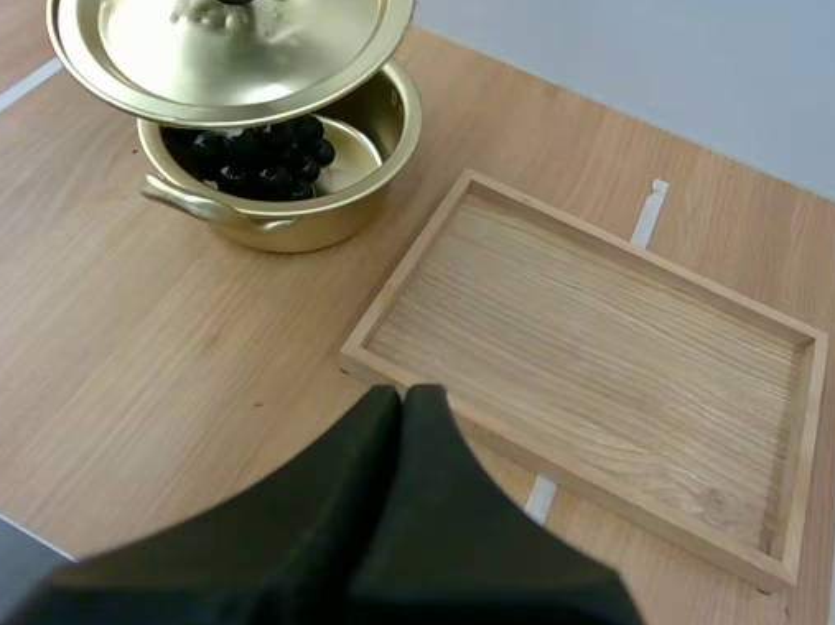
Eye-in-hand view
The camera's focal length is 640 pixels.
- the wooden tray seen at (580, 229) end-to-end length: 25.8 centimetres
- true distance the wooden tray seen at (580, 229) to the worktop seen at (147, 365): 27.2 centimetres
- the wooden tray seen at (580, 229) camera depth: 42.2 centimetres
